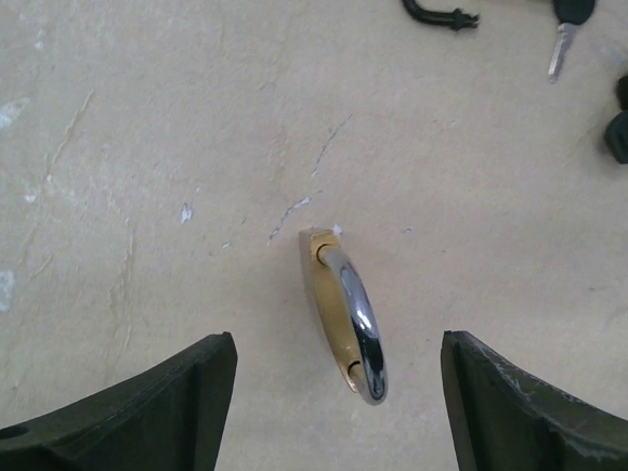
Bucketing x into two bins where bin 0 is the left half, which does the silver key near column 565, row 29 fall in, column 1 or column 0?
Column 1

If the hand sits mid-frame, which side of it, left or right, has less room to spare because of the silver key near column 565, row 29?
Right

